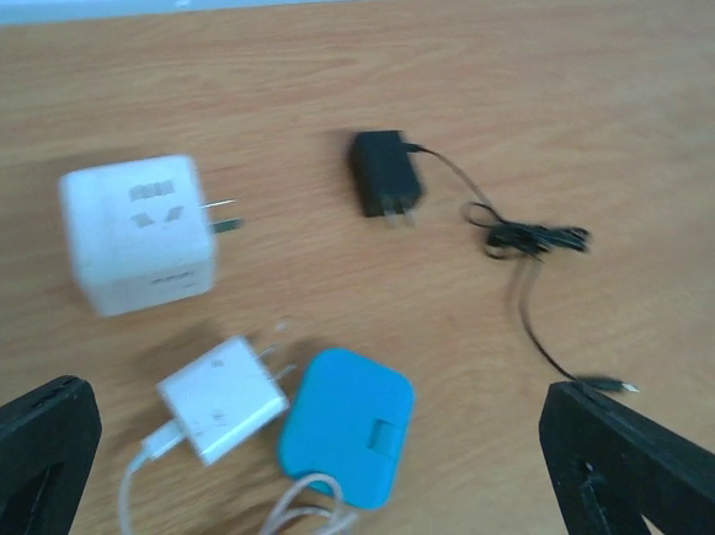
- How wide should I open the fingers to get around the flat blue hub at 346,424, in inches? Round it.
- 2 in
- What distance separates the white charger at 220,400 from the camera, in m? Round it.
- 0.21 m
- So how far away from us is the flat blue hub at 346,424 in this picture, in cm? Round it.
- 23 cm
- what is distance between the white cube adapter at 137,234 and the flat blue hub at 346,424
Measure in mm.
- 129 mm
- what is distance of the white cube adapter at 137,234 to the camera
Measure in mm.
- 206 mm
